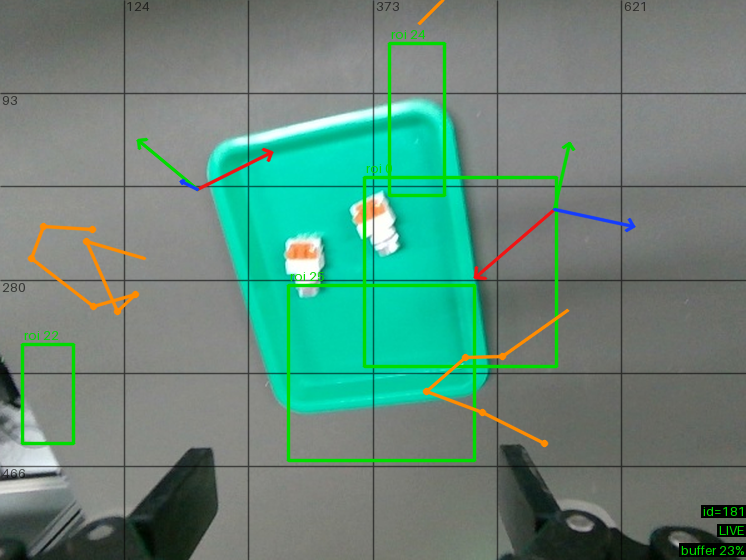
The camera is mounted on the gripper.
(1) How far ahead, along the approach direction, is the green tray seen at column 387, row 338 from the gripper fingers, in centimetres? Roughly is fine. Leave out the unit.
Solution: 42
